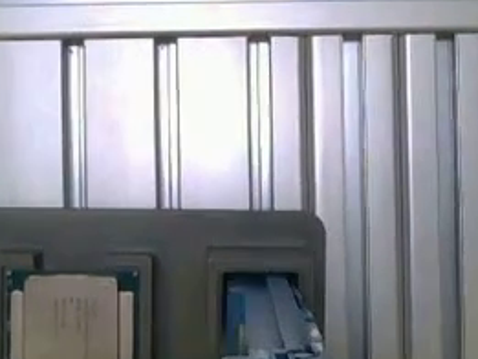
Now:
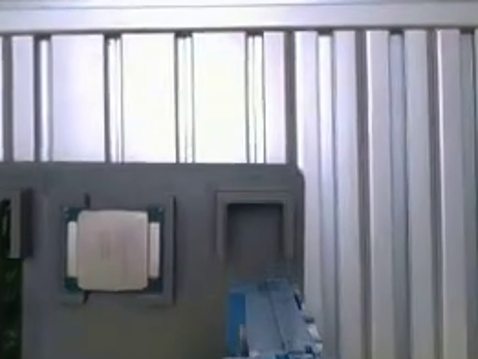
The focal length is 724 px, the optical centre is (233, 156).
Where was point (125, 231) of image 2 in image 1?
[87, 303]
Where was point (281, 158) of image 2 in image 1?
[293, 200]
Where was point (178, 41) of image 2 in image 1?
[159, 48]
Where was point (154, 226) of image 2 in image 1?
[126, 296]
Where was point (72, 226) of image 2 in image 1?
[17, 296]
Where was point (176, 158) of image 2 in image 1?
[157, 201]
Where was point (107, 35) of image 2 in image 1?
[66, 41]
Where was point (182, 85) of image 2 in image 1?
[164, 106]
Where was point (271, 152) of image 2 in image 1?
[281, 192]
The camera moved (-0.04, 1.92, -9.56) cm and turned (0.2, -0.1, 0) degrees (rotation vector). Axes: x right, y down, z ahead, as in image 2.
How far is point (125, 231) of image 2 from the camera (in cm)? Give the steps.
Match in image 1: (87, 303)
Lens distortion: small
Without the rotation = (87, 303) rotated by (-0.2, 0.1, 0) degrees = (88, 306)
Disparity in y = 306 - 231 = 75 px
Pixels from centre = 306 - 156 = 150 px
Depth = (focal length * move down - pixels from centre * move ahead) / disparity = (724 * 1.92 - 150 * (-9.56)) / 75 = (1390.08 - (-1434)) / 75 = 2824.08 / 75 = 37.7 cm
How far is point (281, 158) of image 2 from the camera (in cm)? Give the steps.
Match in image 1: (293, 200)
Lens distortion: small
Without the rotation = (293, 200) rotated by (-0.2, 0.1, 0) degrees = (294, 203)
Disparity in y = 203 - 158 = 45 px
Pixels from centre = 203 - 156 = 47 px
Depth = (focal length * move down - pixels from centre * move ahead) / disparity = (724 * 1.92 - 47 * (-9.56)) / 45 = (1390.08 - (-449.32)) / 45 = 1839.4 / 45 = 40.9 cm
